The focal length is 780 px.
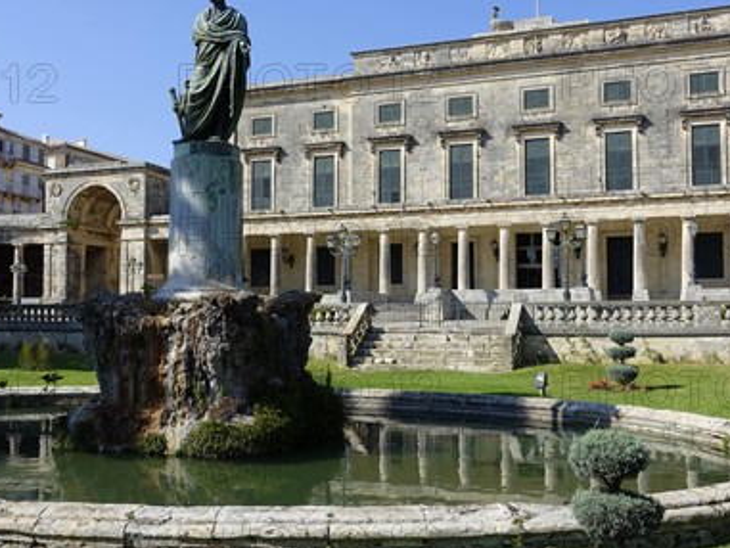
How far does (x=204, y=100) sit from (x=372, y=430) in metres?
5.76

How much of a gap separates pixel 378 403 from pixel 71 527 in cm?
931

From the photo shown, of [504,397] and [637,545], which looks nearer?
[637,545]

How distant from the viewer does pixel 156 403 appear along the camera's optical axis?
412 inches

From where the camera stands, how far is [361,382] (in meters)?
20.0

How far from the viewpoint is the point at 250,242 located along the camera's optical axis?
46242 mm

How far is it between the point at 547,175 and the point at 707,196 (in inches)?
342

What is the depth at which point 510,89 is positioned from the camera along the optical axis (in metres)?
42.2

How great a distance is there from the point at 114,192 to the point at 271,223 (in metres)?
11.0

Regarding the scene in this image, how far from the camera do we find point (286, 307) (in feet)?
37.0

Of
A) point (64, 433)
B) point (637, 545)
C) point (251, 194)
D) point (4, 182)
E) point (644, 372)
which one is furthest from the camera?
point (4, 182)

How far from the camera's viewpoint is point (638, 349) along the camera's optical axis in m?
24.0

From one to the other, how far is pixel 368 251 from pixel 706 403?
100 ft

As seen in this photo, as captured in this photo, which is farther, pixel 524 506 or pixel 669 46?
pixel 669 46

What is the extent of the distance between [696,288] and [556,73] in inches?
543

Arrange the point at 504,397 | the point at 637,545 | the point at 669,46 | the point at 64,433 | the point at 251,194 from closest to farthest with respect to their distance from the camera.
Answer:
the point at 637,545, the point at 64,433, the point at 504,397, the point at 669,46, the point at 251,194

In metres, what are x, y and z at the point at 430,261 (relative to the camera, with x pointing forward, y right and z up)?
(41.08, 3.43, 0.65)

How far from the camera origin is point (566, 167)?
40822 millimetres

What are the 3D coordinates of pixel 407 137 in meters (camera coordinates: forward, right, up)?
(43.59, 2.35, 7.61)

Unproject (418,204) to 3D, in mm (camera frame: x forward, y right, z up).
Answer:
(40388, 2772, 3604)

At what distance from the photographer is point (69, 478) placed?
346 inches

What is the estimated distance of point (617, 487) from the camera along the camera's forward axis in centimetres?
421

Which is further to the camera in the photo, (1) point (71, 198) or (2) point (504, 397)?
(1) point (71, 198)
